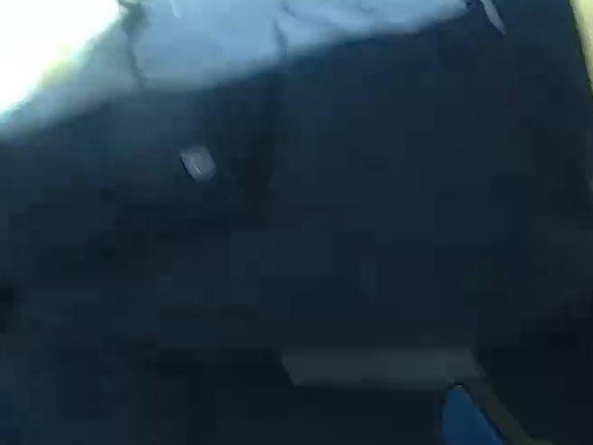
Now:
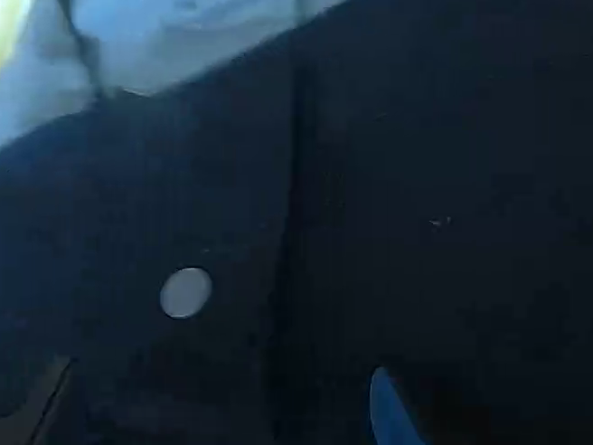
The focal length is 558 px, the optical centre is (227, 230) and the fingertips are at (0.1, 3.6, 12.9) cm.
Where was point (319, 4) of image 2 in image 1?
[289, 54]
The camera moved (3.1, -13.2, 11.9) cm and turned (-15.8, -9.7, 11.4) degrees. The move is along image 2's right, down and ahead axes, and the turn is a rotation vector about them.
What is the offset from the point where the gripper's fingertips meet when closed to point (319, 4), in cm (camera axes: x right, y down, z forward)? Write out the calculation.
Match in image 1: (289, 54)
Lens distortion: large, but it has little effect on this depth
Without the rotation = (289, 54) rotated by (15.8, 9.7, -11.4) degrees = (344, -167)
Disparity in y = -167 - 4 = -171 px
Pixels from centre = -167 - 230 = -397 px
Depth = (focal length × move down - pixels from centre × move ahead) / disparity = (558 × (-13.2) - (-397) × 11.9) / (-171) = (-7365.6 - (-4724.3)) / (-171) = -2641.3 / (-171) = 15.4 cm
Right of the camera ≈ 2.7 cm
Down from the camera ≈ -6.7 cm
From the fingertips = (right, down, depth) - fingertips = (2.7, -6.7, 15.4) - (0.1, 3.6, 12.9) = (2.6, -10.3, 2.5) cm
Between the fingers? no
